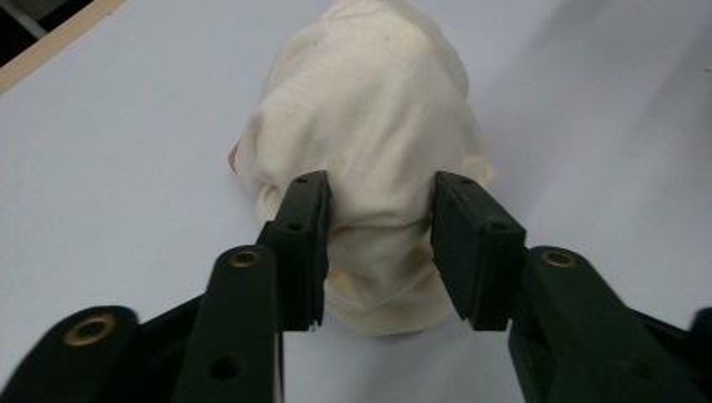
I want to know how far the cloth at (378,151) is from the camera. The estimated depth of the cloth at (378,151) from the camera is 9.0cm.
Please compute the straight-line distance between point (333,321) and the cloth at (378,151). The distance separating point (333,321) and the cloth at (378,151) is roughly 7.5cm.
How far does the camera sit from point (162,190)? The depth at point (162,190) is 19.2cm.
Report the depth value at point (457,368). The distance from the camera to point (457,368) is 12.1cm.
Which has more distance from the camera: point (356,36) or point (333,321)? Between point (333,321) and point (356,36), the one lying at greater depth is point (333,321).
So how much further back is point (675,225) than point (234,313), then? The camera's distance to point (675,225) is greater than its distance to point (234,313) by 7.3cm.
